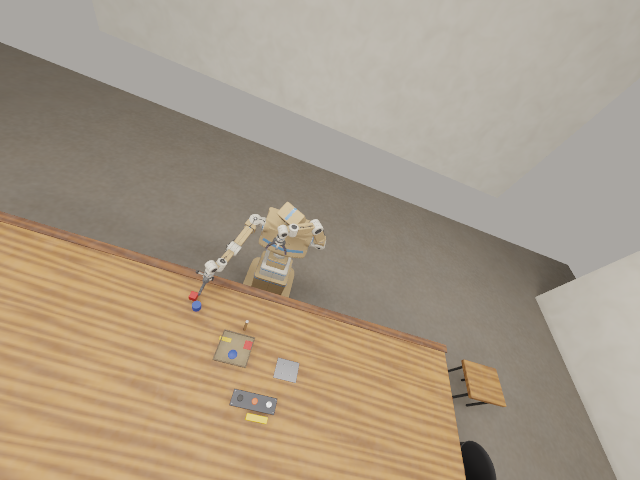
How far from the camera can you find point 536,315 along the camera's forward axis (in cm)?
428.8

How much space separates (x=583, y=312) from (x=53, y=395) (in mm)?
5876

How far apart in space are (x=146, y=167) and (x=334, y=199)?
2.73 m

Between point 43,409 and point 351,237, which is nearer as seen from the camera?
point 43,409

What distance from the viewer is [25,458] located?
118.5cm

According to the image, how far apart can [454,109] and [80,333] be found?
631.8 centimetres

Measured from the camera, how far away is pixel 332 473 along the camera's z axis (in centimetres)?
152.1

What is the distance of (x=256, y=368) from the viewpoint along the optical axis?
1.72 m

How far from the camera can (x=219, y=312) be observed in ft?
6.07

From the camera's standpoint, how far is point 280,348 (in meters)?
1.84

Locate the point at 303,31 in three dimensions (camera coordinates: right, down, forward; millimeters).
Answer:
(-293, -3697, 4563)

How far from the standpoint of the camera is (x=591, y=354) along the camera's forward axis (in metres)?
3.59

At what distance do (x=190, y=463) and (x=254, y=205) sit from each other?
2858mm

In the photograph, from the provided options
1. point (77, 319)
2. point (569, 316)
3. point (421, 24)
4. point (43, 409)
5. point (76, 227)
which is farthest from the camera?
point (421, 24)

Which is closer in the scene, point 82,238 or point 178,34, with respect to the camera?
point 82,238

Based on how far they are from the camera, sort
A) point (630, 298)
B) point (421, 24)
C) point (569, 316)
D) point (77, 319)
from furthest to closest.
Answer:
point (421, 24)
point (569, 316)
point (630, 298)
point (77, 319)

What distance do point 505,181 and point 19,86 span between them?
8.96 meters

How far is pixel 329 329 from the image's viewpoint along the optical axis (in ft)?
6.72

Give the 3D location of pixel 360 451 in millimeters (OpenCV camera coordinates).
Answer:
(257, 1342, 1633)

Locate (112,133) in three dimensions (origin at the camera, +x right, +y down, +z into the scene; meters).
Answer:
(-2.886, -1.481, 3.579)

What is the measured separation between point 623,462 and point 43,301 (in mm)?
5853

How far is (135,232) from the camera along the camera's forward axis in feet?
9.34

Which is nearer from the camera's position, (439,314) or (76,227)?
(76,227)
